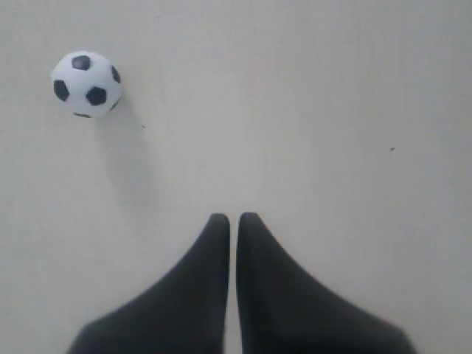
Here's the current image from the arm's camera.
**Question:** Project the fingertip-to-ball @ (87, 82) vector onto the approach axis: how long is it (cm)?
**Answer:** 8.2

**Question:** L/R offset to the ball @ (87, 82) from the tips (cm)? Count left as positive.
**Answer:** 7.5

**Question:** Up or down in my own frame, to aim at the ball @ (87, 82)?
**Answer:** up

